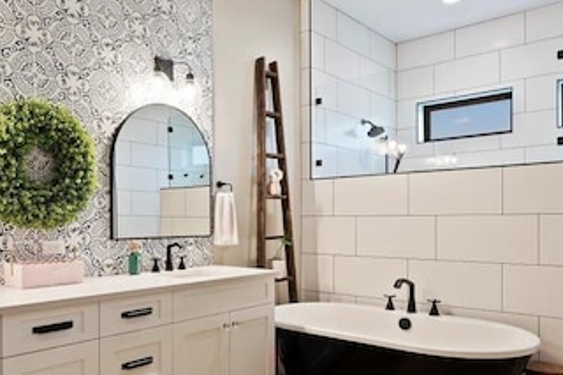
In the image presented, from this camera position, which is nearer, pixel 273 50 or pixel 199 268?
pixel 199 268

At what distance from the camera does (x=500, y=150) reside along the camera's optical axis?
13.2 ft

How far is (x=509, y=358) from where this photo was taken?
2.46 metres

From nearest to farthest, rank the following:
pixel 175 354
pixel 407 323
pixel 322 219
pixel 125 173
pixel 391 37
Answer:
pixel 175 354 < pixel 125 173 < pixel 407 323 < pixel 322 219 < pixel 391 37

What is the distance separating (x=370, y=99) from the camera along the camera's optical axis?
4675mm

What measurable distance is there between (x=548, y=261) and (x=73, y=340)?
2.58m

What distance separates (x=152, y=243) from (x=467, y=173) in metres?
1.99

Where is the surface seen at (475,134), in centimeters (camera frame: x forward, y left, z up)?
(451, -158, 43)

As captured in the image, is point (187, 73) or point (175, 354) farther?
point (187, 73)

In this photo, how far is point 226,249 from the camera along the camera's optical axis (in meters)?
3.36

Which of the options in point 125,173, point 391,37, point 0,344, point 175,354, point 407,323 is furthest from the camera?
point 391,37

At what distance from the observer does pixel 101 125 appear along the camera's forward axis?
2.66 m

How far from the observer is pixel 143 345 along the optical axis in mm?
2188

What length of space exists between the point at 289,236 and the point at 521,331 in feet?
4.97

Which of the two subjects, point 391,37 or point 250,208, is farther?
point 391,37

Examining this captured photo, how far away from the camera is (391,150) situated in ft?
13.6

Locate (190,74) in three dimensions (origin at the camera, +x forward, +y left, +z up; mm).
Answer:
(3169, 566, 684)

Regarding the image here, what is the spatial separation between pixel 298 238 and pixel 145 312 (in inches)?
75.9

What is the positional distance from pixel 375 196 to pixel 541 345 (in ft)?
4.38

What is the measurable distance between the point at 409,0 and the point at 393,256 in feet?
6.68

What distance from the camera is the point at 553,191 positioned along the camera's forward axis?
3.09 metres

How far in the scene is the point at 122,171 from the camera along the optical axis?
275 cm

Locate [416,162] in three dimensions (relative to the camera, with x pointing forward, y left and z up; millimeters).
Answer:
(3741, -916, 164)
